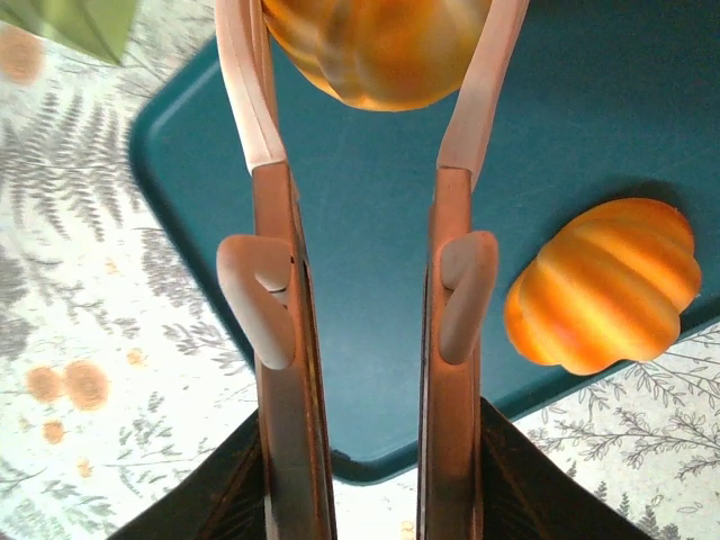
is the camera less than 11cm away from the pumpkin-shaped orange bun at (602, 287) Answer: No
is the camera less than 18cm away from pixel (48, 395) Answer: No
is the camera less than 8cm away from the glossy orange ridged toy roll at (371, 45) Answer: No
is the camera less than 10cm away from the dark teal rounded tray at (563, 101) Answer: No
is the camera less than 12cm away from pixel (638, 334) Answer: No
is the camera less than 20cm away from pixel (488, 90) Answer: Yes
Estimate the distance between the camera and pixel (171, 87). Answer in centimetres. Answer: 26.3cm
Please tell me whether pixel (73, 422) or pixel (325, 102) is farther from the camera. Answer: Pixel (73, 422)
